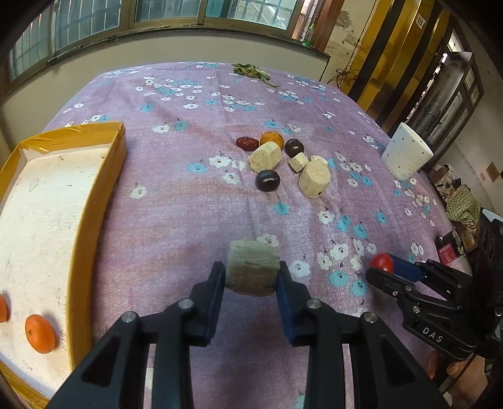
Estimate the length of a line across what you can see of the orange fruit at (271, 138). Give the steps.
Actual size ≈ 3.1 cm
Edge pixels: (260, 136), (284, 141)
Size in the image = √((284 − 260)² + (141 − 136)²) = 25 px
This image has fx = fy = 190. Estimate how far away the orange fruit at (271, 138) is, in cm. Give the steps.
Depth = focal length × actual size / size in the image = 190 × 3.1 / 25 = 23.6 cm
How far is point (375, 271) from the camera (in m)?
0.15
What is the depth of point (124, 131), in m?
0.18
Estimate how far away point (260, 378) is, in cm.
11.1
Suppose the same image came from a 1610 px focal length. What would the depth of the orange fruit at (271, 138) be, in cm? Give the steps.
Depth = focal length × actual size / size in the image = 1610 × 3.1 / 25 = 199.6 cm
